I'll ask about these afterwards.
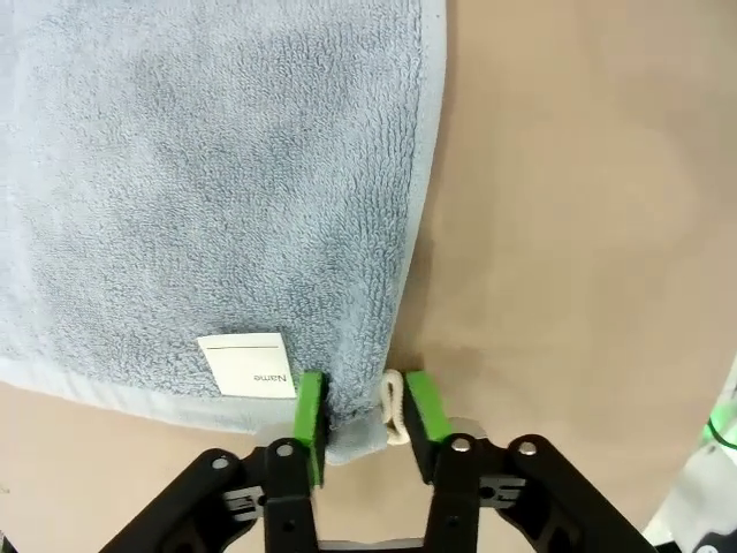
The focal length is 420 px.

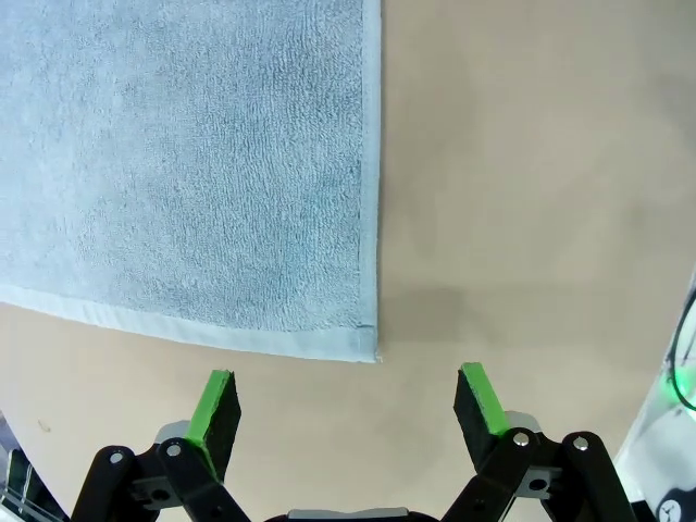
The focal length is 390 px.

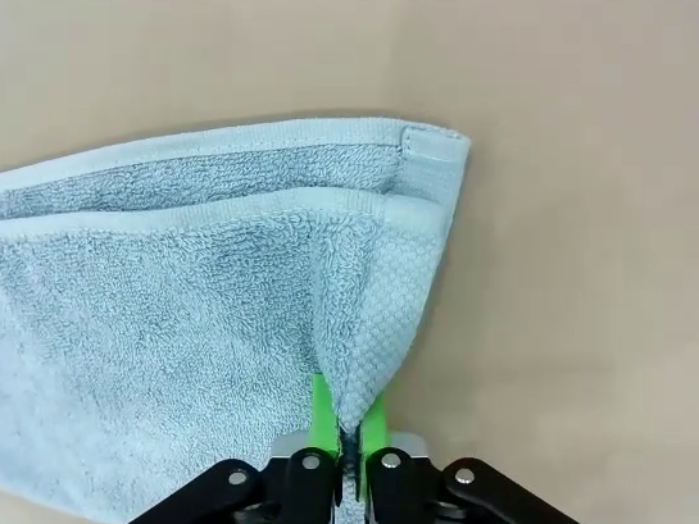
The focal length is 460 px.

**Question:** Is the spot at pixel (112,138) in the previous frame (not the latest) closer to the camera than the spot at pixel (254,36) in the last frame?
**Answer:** no

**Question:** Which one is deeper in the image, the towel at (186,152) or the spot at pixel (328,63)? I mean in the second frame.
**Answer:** towel at (186,152)

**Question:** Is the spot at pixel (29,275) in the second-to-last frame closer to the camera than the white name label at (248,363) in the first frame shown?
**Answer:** no

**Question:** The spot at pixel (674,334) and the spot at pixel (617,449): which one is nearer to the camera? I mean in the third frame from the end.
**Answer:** spot at pixel (674,334)

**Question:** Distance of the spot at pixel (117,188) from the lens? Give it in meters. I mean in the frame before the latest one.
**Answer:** 0.181

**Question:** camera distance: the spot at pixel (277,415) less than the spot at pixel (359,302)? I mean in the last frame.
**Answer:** no

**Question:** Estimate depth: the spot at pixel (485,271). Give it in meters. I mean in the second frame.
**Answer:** 0.171

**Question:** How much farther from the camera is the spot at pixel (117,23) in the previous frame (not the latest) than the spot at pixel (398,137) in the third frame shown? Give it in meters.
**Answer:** 0.028

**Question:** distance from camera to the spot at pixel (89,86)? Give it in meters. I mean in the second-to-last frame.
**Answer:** 0.162

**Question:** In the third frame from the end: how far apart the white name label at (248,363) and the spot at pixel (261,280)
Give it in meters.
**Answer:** 0.035

